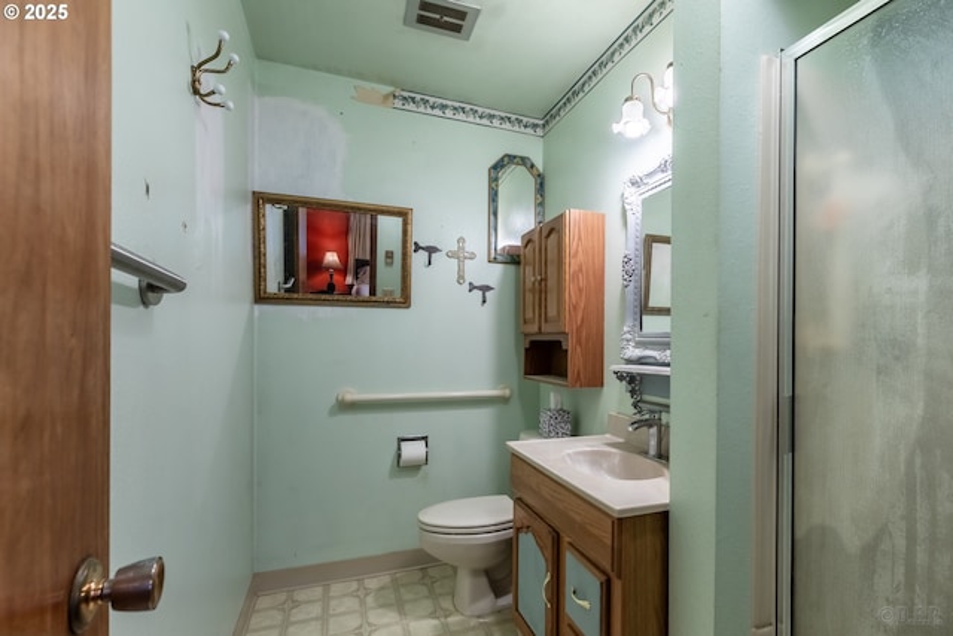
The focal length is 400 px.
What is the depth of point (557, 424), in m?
2.07
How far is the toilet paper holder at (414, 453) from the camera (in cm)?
216.0
